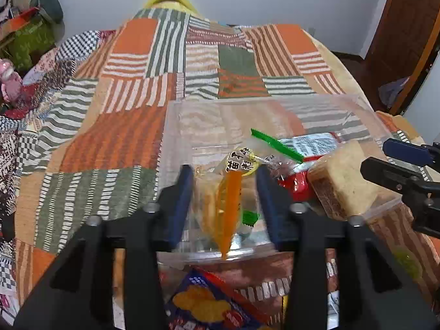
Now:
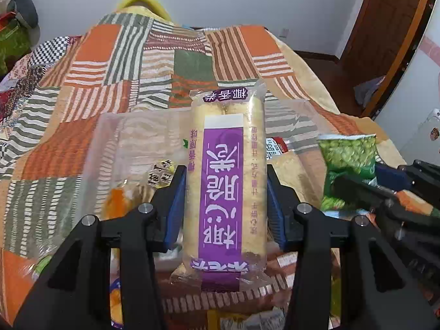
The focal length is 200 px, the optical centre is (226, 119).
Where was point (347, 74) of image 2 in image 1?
[371, 74]
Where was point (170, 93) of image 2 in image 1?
[218, 87]
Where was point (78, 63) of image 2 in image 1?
[116, 55]
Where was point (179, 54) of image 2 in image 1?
[223, 49]
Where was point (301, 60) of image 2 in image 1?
[337, 59]
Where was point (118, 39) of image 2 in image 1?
[157, 33]
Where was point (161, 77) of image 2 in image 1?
[207, 71]
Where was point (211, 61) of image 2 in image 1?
[253, 57]
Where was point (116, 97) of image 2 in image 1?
[161, 90]
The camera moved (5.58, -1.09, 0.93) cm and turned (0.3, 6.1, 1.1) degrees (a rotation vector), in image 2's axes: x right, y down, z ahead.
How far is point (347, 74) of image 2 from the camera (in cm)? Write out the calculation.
In image 1: (371, 74)
Lens distortion: too large to triangulate
Depth ≈ 190.6 cm
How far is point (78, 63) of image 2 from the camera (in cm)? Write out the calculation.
In image 1: (116, 55)
Lens distortion: too large to triangulate
Depth ≈ 42.1 cm
